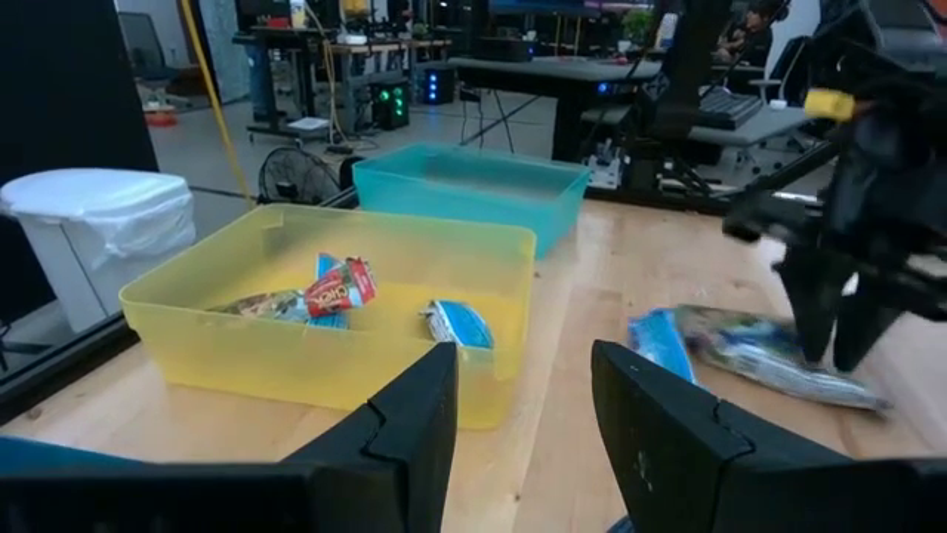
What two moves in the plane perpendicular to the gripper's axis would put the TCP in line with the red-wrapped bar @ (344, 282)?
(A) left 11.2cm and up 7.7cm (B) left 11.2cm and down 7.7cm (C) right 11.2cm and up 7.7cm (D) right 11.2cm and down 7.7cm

B

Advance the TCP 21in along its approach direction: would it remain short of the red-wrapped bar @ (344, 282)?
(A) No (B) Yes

A

